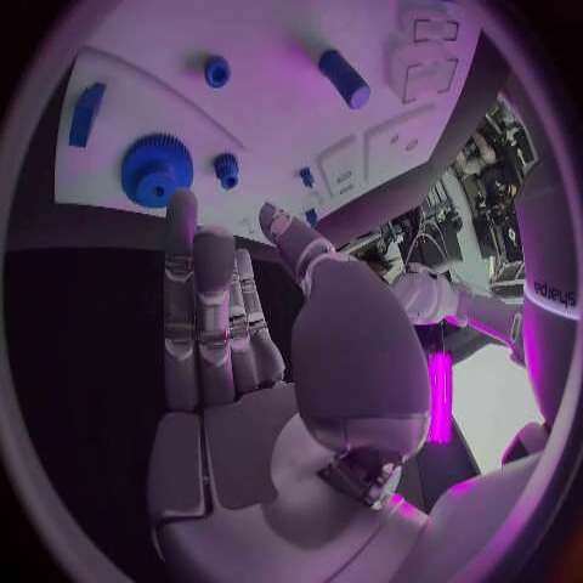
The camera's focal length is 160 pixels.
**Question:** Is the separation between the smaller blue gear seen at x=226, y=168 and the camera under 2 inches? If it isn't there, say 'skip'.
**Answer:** No

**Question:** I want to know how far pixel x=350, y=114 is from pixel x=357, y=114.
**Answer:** Close to 0.4 inches.

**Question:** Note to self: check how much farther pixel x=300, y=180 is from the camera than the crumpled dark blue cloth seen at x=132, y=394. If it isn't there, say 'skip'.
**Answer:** skip

